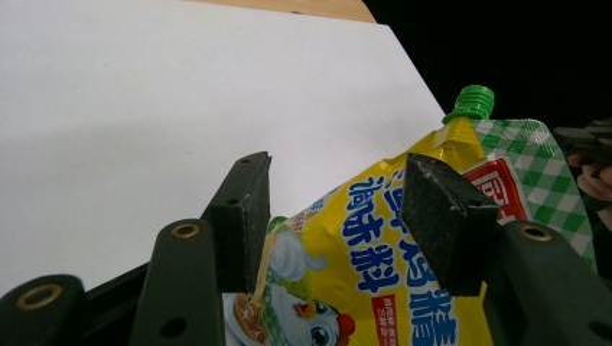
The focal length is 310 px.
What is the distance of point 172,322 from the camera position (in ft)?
0.161

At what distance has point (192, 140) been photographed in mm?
258

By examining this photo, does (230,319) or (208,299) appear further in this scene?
(230,319)

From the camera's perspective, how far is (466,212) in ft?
0.233

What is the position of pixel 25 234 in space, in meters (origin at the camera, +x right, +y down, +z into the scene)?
(-0.155, 0.034, 0.172)

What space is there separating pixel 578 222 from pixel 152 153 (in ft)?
0.801

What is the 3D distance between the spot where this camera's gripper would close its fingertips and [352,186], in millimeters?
71

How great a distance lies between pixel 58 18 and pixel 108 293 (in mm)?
266

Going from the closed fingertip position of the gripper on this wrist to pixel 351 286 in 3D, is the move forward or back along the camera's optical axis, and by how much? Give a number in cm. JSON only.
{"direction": "forward", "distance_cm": 4.2}

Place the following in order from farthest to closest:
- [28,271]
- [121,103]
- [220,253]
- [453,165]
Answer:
[121,103], [28,271], [453,165], [220,253]

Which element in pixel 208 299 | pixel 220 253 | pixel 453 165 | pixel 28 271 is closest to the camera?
pixel 208 299

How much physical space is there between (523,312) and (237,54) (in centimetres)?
33.5

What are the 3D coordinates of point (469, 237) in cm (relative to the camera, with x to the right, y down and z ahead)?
(3.8, 1.5, 7.2)

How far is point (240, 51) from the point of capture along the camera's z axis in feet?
1.109

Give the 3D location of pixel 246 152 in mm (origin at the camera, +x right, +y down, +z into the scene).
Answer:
(-55, -19, 286)

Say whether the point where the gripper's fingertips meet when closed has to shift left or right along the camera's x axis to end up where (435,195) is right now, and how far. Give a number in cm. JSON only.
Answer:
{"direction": "right", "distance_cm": 2.5}

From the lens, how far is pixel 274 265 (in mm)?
180

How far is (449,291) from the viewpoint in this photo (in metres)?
0.078

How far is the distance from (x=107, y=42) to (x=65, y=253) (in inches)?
6.64

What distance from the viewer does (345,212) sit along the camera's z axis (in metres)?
0.168

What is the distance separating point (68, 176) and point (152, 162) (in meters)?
0.051

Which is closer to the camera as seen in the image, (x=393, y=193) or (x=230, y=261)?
(x=230, y=261)

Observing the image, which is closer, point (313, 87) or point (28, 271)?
point (28, 271)

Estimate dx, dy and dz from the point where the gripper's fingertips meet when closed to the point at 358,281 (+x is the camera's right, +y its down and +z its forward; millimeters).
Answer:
(16, 51, 40)

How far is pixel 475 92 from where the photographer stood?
0.491 ft

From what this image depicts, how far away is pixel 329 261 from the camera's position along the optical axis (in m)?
0.160

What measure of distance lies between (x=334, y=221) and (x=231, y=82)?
0.676 ft
